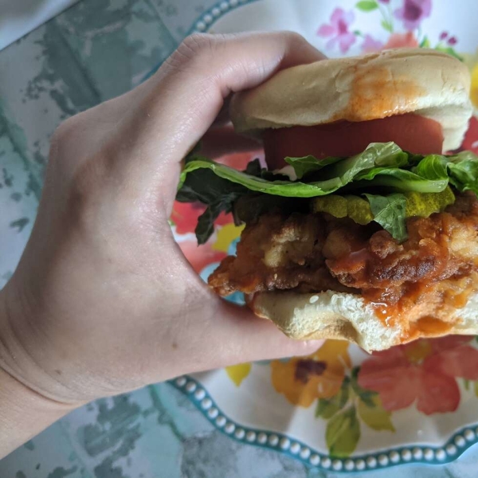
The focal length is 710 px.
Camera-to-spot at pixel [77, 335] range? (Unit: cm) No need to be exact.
around 32 cm
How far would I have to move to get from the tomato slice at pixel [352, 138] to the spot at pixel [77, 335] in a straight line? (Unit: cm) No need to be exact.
around 15 cm
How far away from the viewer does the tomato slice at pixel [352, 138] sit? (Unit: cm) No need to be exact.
around 30 cm
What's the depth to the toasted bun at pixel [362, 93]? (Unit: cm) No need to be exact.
around 28 cm
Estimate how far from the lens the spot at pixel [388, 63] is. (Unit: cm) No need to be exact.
around 28 cm
